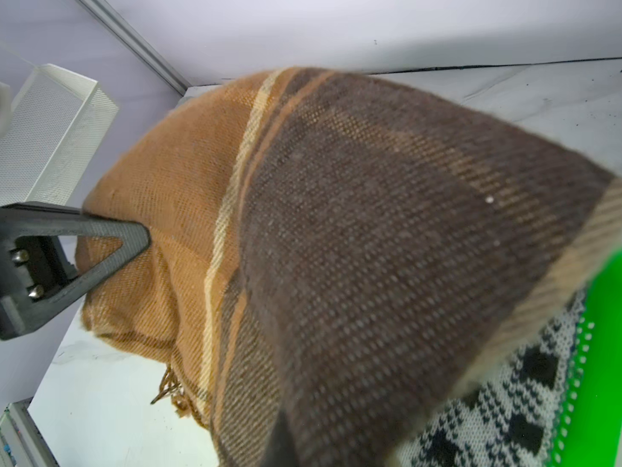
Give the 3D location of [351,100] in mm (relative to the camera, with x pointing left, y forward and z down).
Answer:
(-14, 98, -43)

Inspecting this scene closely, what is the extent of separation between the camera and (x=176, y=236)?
189 mm

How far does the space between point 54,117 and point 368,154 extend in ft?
2.153

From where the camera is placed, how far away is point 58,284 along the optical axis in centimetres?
19.7

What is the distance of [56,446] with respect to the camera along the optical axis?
50.3cm

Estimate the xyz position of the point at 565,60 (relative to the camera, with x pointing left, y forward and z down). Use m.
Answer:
(-0.303, 0.328, -0.192)

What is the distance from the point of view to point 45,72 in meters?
0.495

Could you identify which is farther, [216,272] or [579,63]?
[579,63]

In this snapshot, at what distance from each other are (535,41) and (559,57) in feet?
0.124

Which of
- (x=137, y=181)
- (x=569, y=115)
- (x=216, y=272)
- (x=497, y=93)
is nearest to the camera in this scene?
(x=216, y=272)

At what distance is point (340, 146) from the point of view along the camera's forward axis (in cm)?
8.8

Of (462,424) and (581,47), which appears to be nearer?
(462,424)

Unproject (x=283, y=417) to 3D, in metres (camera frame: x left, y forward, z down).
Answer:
(0.007, 0.072, 0.042)

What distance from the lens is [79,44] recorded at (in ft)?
1.751

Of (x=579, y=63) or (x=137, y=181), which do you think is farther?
(x=579, y=63)

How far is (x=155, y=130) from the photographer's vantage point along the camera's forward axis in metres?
0.208

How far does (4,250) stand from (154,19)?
0.517 metres

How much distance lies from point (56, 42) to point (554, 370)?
80.2 cm

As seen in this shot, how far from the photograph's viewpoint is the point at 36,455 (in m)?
0.522

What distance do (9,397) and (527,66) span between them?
104.6 cm

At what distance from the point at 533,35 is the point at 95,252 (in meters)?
0.479

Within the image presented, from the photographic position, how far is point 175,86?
0.666m

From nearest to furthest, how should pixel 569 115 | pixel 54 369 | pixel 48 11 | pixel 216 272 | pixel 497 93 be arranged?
pixel 216 272, pixel 569 115, pixel 497 93, pixel 48 11, pixel 54 369
